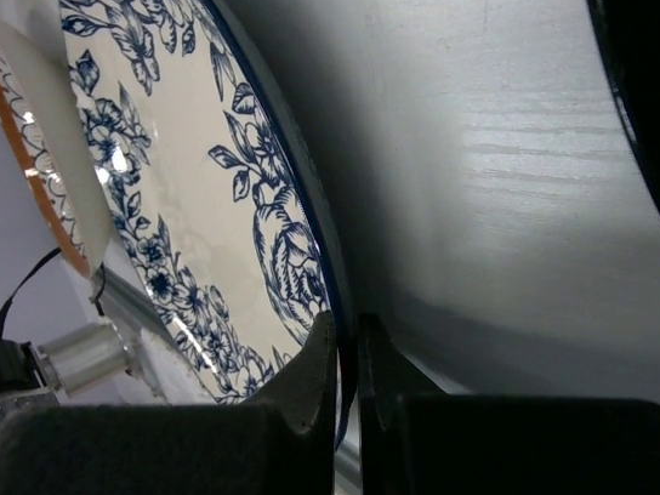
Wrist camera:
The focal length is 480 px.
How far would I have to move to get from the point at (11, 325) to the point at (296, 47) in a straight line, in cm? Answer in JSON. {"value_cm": 78.9}
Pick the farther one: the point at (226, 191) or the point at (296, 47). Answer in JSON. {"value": "point at (226, 191)"}
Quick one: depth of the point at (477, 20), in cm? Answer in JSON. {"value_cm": 8.5}
